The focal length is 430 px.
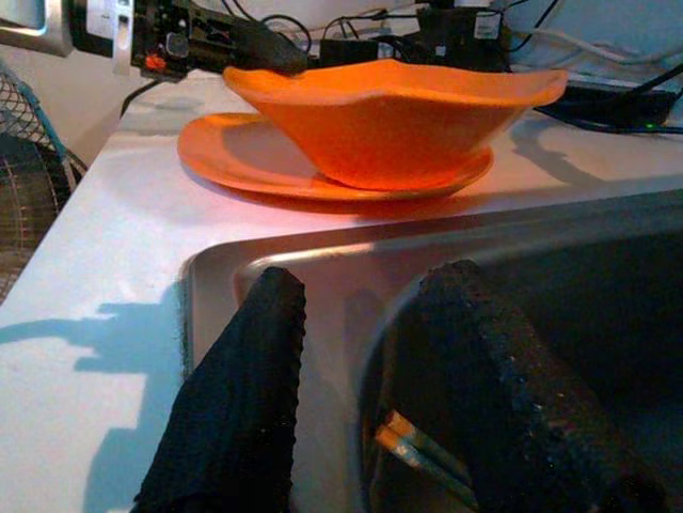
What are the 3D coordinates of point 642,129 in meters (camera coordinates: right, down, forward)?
(0.292, -0.118, 0.403)

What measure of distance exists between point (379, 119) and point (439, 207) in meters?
0.078

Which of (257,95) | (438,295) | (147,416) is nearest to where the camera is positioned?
(438,295)

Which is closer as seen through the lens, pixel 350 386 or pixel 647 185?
pixel 350 386

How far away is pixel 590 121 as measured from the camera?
1.421ft

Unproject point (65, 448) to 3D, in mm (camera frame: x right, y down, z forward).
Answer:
(-70, 50, 109)

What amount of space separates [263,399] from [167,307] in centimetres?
10.7

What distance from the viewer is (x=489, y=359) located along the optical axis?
68mm

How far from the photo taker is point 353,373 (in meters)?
0.134

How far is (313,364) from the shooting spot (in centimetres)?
13.1

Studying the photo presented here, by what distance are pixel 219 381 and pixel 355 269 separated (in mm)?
117

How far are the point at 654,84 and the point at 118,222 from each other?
1.473 ft

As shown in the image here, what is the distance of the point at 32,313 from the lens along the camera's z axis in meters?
0.158

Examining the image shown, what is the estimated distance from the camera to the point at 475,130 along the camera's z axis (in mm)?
199

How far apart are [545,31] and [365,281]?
54.9cm

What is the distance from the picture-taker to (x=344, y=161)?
8.60 inches

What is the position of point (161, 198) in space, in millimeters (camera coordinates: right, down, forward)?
(-104, -32, 252)

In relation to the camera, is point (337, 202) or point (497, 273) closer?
point (497, 273)

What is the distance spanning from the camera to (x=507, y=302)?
0.259ft

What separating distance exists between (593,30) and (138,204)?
54.5cm

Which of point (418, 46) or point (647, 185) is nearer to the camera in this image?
point (647, 185)

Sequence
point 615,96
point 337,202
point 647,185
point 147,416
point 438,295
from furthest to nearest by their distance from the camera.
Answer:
point 615,96, point 647,185, point 337,202, point 147,416, point 438,295

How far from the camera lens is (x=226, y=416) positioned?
0.062 m
